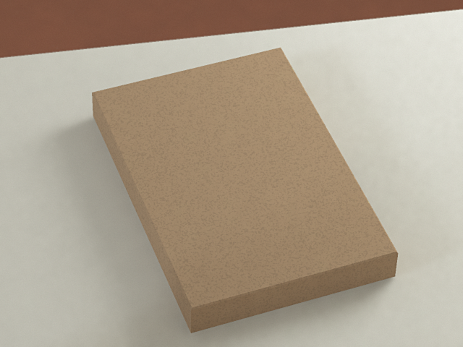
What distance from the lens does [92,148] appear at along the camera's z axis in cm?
101.3

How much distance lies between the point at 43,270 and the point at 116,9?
6.646ft

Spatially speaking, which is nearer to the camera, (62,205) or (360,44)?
(62,205)

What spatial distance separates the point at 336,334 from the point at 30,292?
0.159 metres

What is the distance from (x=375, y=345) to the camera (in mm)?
921

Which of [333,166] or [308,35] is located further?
[308,35]

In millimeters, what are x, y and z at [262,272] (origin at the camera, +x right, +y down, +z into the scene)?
(16, 50, 927)

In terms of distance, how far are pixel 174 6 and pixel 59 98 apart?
1932 mm

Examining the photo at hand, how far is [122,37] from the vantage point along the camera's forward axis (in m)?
2.906

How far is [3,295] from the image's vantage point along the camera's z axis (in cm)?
93.9

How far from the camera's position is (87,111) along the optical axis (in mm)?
1033

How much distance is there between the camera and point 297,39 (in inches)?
42.43

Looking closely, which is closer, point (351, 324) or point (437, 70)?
point (351, 324)

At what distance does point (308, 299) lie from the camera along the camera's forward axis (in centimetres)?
93.9

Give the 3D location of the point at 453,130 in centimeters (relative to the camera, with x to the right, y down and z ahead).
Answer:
(12.5, -2.4, 102.8)

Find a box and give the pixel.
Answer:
[241,189]

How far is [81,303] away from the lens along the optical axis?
0.937 metres

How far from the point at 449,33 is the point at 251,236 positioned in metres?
0.217
